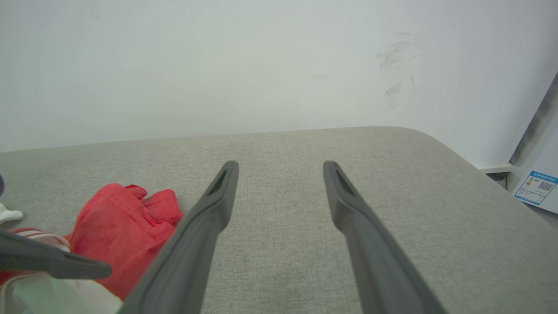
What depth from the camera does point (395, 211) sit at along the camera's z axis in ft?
0.803

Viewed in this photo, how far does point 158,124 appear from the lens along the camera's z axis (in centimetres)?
63.5

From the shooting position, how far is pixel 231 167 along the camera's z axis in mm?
99

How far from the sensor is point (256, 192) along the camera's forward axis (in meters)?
0.273

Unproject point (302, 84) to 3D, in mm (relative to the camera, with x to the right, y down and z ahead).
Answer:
(68, -195, 590)

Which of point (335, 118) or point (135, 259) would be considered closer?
point (135, 259)

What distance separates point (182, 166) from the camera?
33.5cm

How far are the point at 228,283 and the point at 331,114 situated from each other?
1.799ft

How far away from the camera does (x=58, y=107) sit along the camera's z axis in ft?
1.965

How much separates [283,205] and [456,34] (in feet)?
2.155

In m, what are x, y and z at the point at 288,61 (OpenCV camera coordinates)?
(0.027, -0.246, 0.559)

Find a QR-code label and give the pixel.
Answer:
[535, 186]

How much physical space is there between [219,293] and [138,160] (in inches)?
11.20

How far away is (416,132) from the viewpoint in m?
0.440

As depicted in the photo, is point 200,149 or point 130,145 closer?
point 200,149

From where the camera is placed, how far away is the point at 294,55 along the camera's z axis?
0.552m

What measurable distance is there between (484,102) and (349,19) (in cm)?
50.6

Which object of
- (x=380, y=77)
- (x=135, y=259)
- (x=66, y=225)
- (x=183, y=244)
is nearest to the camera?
(x=183, y=244)

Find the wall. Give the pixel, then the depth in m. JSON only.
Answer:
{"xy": [218, 66], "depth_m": 0.559}
